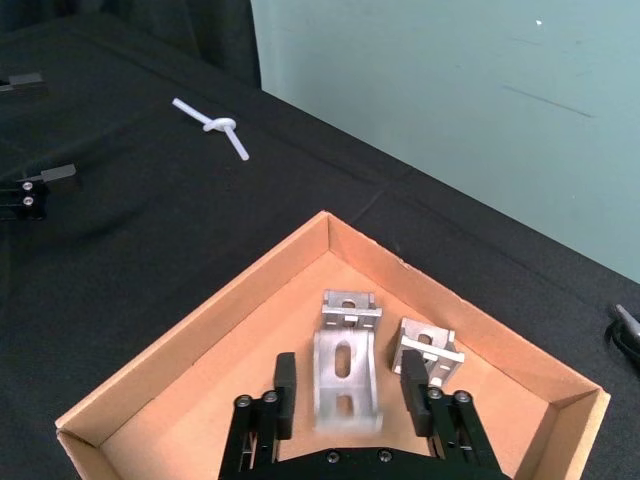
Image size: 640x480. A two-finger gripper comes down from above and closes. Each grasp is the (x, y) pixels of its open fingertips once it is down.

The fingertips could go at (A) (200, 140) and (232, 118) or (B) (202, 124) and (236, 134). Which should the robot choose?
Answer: A

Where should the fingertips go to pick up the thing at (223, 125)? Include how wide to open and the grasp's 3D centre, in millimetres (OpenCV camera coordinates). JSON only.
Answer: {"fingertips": [[199, 141], [233, 117]], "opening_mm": 51, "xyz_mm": [-106, -116, 409]}

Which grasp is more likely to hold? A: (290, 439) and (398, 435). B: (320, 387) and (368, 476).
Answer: A

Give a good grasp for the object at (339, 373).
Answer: [[276, 396], [408, 403]]

